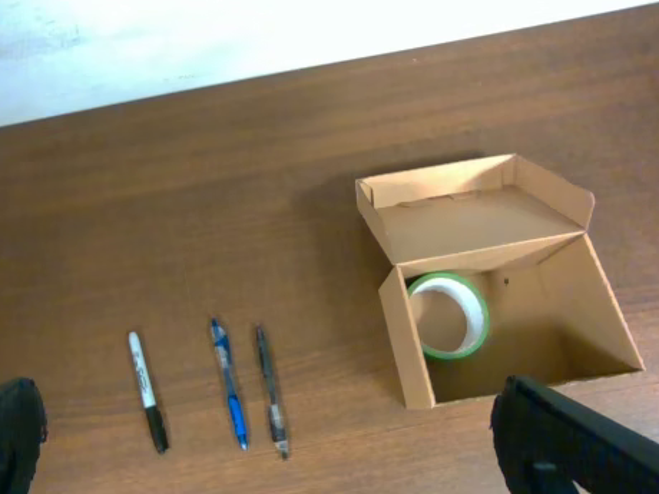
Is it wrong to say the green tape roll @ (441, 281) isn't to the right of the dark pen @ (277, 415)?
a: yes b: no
a
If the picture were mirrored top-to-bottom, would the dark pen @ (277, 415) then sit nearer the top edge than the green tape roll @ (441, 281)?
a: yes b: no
a
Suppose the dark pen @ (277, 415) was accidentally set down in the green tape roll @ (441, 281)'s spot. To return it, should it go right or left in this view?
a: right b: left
b
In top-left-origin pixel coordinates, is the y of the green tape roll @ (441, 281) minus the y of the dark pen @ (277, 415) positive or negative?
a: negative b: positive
a
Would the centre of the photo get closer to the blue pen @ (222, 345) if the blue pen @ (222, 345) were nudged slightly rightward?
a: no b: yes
b
